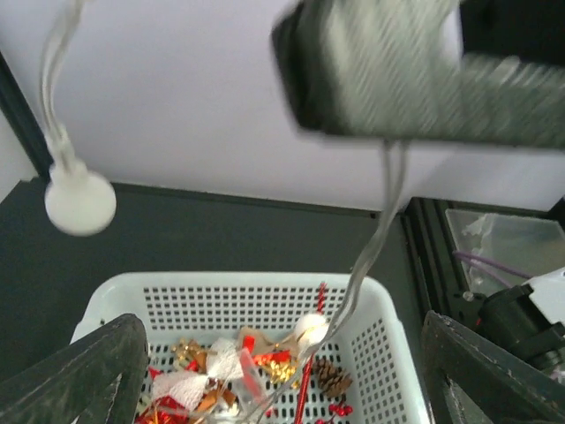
Prompt: please estimate depth for the grey block at (380,71)
In inches, please.
Response: 1.4 inches

Prompt: Need the closer of point (85,107) and point (132,165) to the camera.
Response: Point (85,107)

Prompt: Quick one: depth of point (520,367)? In inches, please.
Response: 2.5 inches

Prompt: Point (79,80) — depth? In inches, please.
Response: 21.7 inches

Prompt: How far would I have to move to get from point (132,165) to point (520,367) in a straight line? In inches, please.
Response: 28.0 inches

